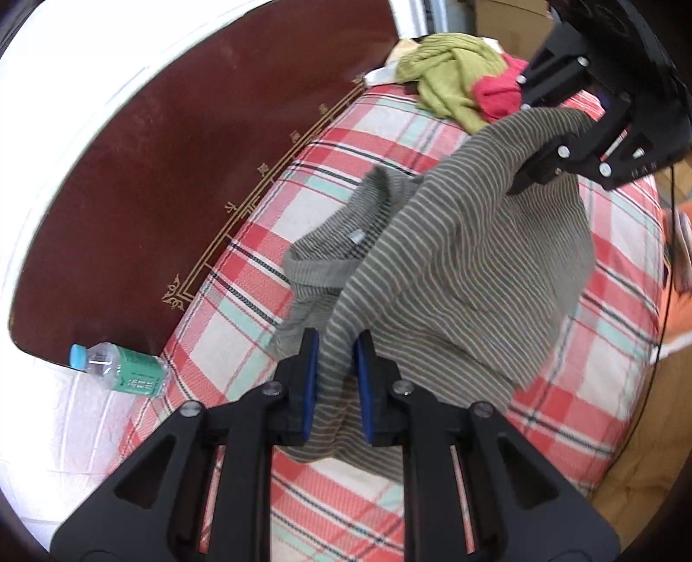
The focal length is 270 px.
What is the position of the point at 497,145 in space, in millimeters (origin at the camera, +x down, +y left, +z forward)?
(-76, -91, 120)

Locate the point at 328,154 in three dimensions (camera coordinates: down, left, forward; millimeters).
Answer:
(-182, 16, 365)

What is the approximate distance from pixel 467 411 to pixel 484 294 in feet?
0.407

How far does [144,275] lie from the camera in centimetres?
26.1

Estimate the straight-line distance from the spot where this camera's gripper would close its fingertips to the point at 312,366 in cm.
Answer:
3.5

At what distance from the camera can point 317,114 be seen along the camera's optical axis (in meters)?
0.362

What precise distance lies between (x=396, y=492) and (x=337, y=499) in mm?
57

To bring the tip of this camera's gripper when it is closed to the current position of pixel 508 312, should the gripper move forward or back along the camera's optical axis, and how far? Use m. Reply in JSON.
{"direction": "forward", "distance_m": 0.043}

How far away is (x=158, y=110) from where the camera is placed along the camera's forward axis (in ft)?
0.616

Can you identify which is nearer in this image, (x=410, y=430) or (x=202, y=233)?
(x=410, y=430)

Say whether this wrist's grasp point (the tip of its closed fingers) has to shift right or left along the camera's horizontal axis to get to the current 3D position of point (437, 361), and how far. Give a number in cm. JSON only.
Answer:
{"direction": "right", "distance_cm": 6.7}

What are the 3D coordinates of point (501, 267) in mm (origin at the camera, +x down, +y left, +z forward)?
(-7, -122, 174)

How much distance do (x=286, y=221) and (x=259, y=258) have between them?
0.060m

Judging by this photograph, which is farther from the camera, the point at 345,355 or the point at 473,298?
the point at 473,298

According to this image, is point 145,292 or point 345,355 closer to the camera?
point 345,355

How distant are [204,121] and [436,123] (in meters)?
0.319

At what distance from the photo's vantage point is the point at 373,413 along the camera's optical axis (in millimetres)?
74

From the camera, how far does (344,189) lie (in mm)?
329

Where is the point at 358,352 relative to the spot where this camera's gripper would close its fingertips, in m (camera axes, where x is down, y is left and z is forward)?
(-0.003, -0.009, -0.021)

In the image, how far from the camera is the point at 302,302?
0.249 metres

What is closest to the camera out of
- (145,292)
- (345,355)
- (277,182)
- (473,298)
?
(345,355)

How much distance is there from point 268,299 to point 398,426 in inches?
9.88

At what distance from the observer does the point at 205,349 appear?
296 millimetres

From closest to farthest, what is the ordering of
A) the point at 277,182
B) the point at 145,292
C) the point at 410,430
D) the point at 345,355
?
the point at 410,430, the point at 345,355, the point at 145,292, the point at 277,182

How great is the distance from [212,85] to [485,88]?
378mm

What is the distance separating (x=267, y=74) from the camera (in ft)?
0.856

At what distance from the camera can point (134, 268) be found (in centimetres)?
24.6
